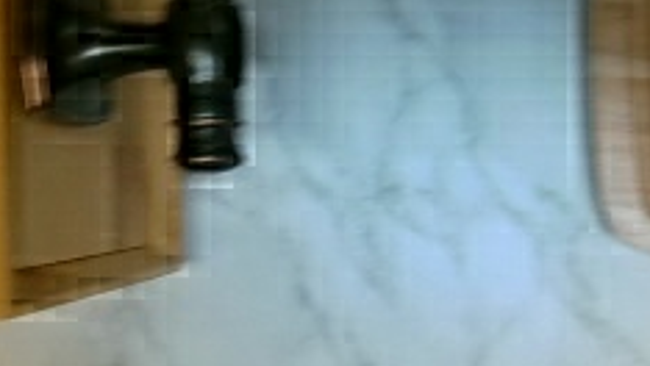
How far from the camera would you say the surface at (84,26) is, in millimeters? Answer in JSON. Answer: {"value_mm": 292}
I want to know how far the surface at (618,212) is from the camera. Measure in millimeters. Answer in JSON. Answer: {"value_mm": 326}
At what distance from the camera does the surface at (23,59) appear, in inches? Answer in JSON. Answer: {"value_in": 10.9}
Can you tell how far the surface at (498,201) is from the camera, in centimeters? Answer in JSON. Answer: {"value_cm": 35.4}
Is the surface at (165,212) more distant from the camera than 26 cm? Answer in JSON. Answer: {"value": true}
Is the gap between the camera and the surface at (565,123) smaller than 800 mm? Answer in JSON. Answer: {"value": true}
